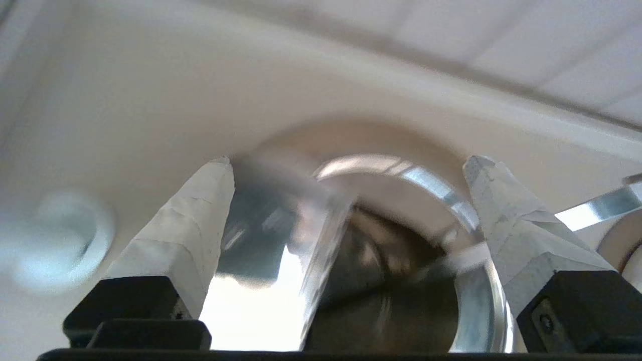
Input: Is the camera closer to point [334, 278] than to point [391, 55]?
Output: Yes
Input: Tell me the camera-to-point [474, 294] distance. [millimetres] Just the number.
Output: 285
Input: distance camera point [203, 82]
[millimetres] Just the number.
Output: 290
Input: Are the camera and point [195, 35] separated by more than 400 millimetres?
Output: No
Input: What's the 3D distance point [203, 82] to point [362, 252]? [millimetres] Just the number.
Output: 205
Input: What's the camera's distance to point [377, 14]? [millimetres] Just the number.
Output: 281
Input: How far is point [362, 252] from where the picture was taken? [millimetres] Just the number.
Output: 280
